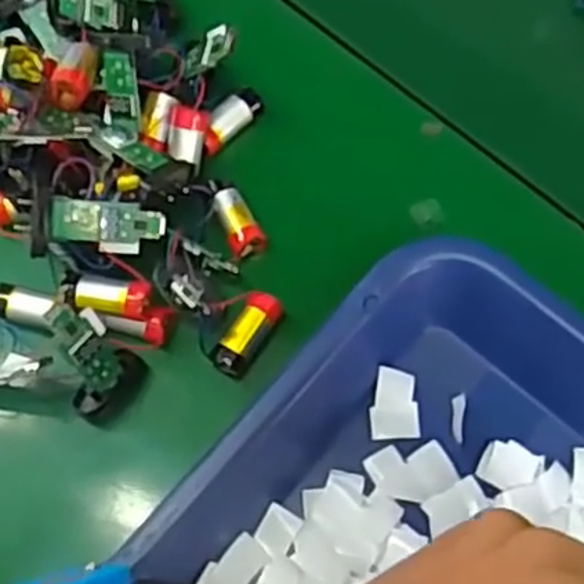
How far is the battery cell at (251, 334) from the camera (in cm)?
37.7
